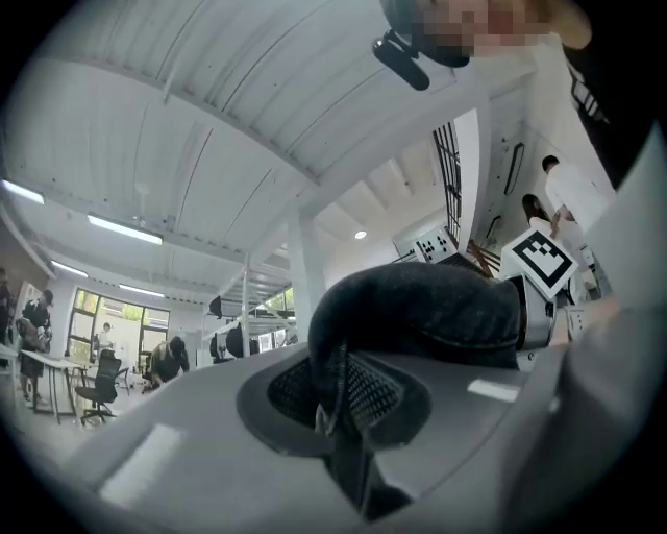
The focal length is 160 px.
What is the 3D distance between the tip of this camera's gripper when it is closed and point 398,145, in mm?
1832

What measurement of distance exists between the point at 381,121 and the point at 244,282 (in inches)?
79.37

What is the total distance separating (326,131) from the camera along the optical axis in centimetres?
128.8

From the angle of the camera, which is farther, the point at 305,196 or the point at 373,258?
the point at 373,258

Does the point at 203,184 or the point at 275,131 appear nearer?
the point at 275,131

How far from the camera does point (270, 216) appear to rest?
2.133 meters

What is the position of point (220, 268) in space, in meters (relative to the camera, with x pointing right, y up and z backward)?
(-2.373, -0.089, -3.004)

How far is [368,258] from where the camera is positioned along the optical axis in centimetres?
786.2

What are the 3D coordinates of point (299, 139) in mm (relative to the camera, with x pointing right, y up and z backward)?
(-305, 1244, -1307)

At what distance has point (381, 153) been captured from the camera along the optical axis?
1.355 metres

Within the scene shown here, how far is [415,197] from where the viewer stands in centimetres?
718.6

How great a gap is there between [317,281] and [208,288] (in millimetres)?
3747

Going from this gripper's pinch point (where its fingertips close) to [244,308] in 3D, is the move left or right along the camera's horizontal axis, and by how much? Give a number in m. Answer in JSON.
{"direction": "left", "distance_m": 0.646}

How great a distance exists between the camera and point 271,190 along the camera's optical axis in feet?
5.794

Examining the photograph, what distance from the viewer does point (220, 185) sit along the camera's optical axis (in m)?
1.502

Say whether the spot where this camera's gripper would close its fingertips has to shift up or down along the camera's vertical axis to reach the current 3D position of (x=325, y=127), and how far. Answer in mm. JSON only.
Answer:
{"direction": "up", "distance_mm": 1385}

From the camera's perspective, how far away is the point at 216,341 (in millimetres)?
1358

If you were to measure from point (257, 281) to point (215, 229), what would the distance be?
4.439ft

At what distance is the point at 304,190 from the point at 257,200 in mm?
625

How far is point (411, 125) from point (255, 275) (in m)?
2.085

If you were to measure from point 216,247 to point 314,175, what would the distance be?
2.019m

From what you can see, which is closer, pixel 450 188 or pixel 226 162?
pixel 226 162

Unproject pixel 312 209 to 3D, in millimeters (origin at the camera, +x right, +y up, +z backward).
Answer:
(-221, 673, -1844)

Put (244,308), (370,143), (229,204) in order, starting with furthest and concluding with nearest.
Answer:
(229,204) > (370,143) > (244,308)

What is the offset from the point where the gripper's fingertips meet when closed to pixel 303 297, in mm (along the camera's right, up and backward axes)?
(-236, -233, -1214)

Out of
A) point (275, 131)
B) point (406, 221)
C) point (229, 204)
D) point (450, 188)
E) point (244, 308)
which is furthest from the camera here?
point (406, 221)

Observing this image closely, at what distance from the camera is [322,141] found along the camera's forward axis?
1.369 m
